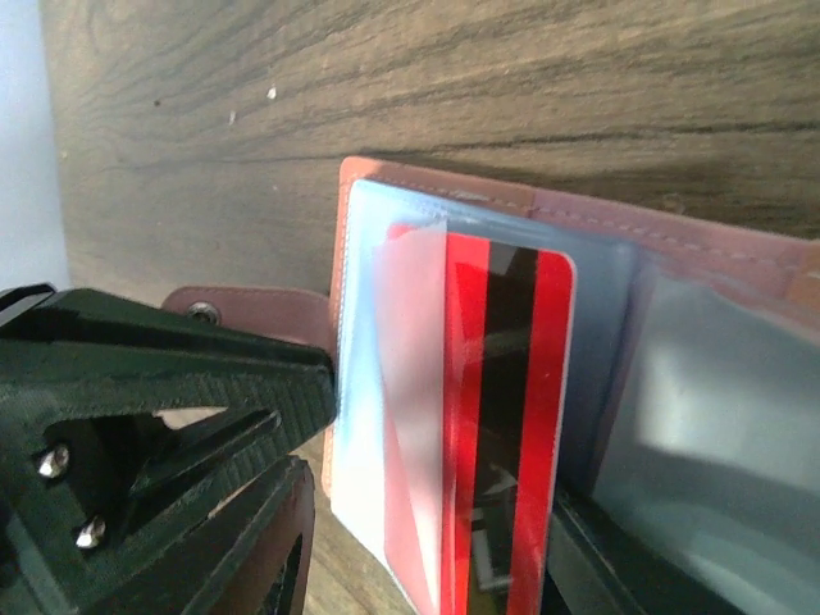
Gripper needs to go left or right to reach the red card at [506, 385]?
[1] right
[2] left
[1]
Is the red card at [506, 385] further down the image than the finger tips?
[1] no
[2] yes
[1]
